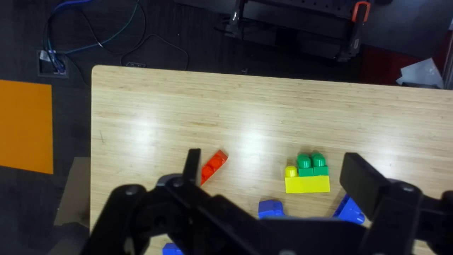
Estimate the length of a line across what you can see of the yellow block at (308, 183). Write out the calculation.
Real size ≈ 9.4 cm
Edge pixels: (285, 185), (329, 183)
Size in the image = sqrt((329 - 285)^2 + (185 - 183)^2) = 44 px
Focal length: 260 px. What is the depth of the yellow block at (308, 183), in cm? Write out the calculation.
Distance = focal length * real size / size in the image = 260 * 9.4 / 44 = 55.5 cm
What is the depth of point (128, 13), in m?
1.539
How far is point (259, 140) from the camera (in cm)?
65.2
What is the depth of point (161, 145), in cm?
70.4
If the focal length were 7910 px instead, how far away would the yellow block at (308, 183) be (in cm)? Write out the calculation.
Distance = focal length * real size / size in the image = 7910 * 9.4 / 44 = 1689.9 cm
